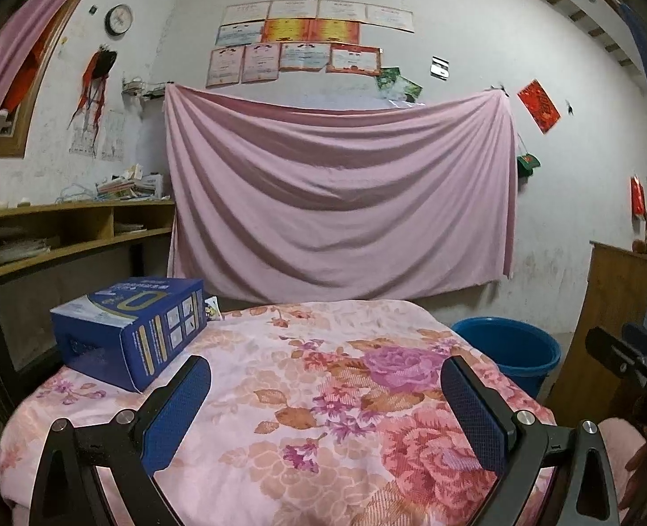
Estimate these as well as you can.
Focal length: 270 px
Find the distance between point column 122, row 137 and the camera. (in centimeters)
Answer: Approximately 106.1 cm.
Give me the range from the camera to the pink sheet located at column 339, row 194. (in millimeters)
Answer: Approximately 1245 mm.
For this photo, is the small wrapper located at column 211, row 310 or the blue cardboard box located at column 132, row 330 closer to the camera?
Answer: The blue cardboard box.
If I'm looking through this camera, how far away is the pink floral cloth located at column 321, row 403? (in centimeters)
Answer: Approximately 22.7 cm.
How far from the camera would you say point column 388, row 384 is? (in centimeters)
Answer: Approximately 25.4 cm.
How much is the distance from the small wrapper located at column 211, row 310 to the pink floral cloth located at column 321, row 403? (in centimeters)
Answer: Approximately 26.7 cm.
